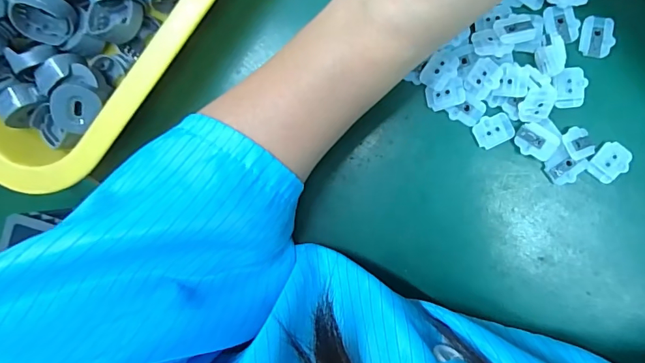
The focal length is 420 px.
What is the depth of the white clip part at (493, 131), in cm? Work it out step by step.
Opposite edges: (474, 138), (511, 121)
True size ≈ 2.3 cm
Size in pixels = √((511 − 474)² + (138 − 121)²) = 41 px
Distance from the camera = focal length × true size ÷ size in pixels = 420 × 2.3 ÷ 41 = 23.6 cm
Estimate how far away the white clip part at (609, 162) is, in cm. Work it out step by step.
Opposite edges: (624, 147), (596, 179)
True size ≈ 2.3 cm
Size in pixels = √((624 − 596)² + (179 − 147)²) = 43 px
Distance from the camera = focal length × true size ÷ size in pixels = 420 × 2.3 ÷ 43 = 22.5 cm
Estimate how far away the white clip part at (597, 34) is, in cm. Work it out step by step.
Opposite edges: (597, 16), (597, 59)
True size ≈ 2.3 cm
Size in pixels = 59 − 16 = 43 px
Distance from the camera = focal length × true size ÷ size in pixels = 420 × 2.3 ÷ 43 = 22.5 cm
